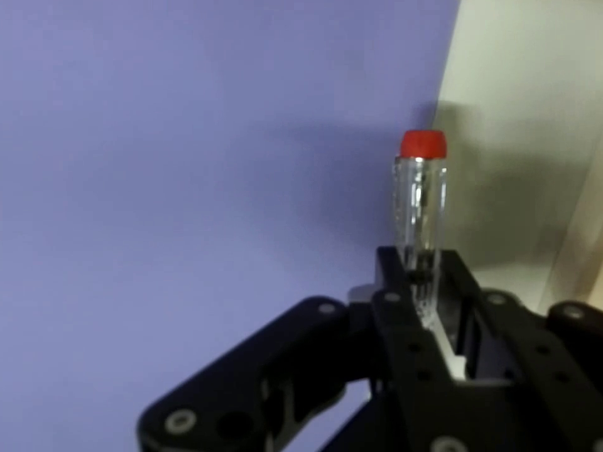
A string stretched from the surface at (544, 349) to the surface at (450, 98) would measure 107 millimeters.
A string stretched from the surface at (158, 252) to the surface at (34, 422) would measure 119 millimeters.
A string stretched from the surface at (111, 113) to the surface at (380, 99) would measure 107 millimeters.
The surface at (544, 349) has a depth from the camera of 94 millimeters.
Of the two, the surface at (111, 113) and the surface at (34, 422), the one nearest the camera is the surface at (111, 113).
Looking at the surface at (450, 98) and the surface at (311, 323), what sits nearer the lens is the surface at (311, 323).
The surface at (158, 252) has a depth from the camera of 207 millimeters.
